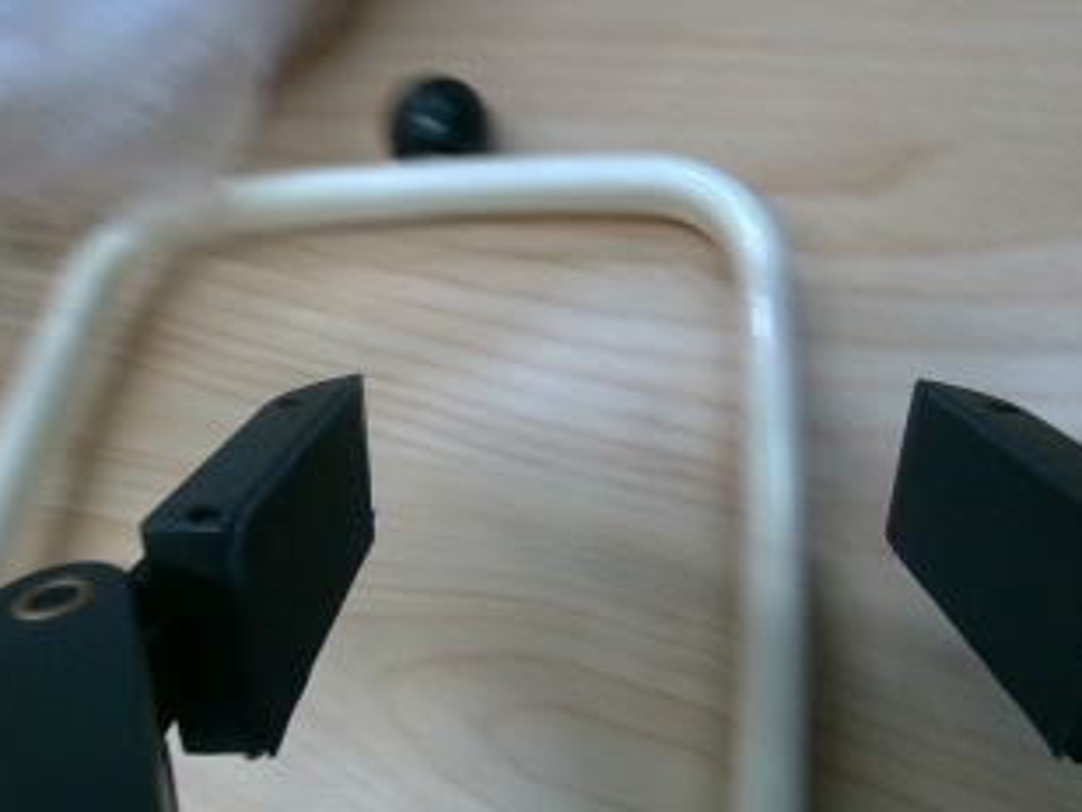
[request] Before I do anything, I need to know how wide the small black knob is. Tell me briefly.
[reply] I'd put it at 2.2 centimeters.
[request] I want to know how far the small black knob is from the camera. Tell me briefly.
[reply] It's roughly 16.9 centimeters from the lens.
